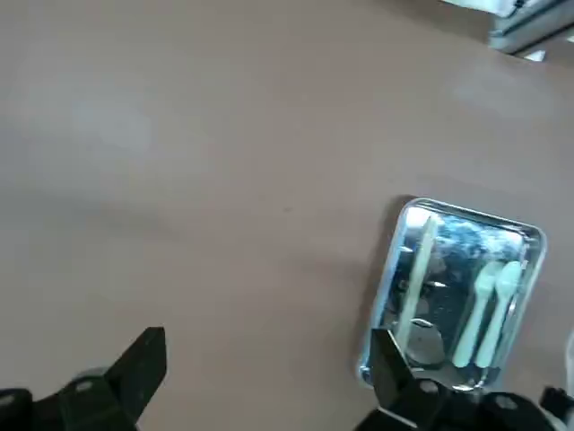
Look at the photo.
> Can you tell if the spot at pixel (189,279) is more than 25 inches away from the camera?
[a] Yes [b] No
b
> Tell me how far it is between the spot at pixel (56,39) and the spot at pixel (45,84).
[a] 4.0 inches [b] 2.1 inches
b
> Find the depth of the spot at pixel (447,157).
[a] 8.9 inches [b] 17.9 inches
b
> Tell me the distance between the camera and the spot at pixel (350,61).
[a] 47.5 inches [b] 17.1 inches [c] 24.0 inches [d] 33.8 inches
b
> Checking: how far is the spot at pixel (45,84) from my camera right now?
[a] 25.9 inches [b] 10.4 inches [c] 16.4 inches [d] 41.0 inches
c
> Depth estimate for the spot at pixel (56,39), please.
[a] 16.2 inches [b] 31.1 inches [c] 8.4 inches
a
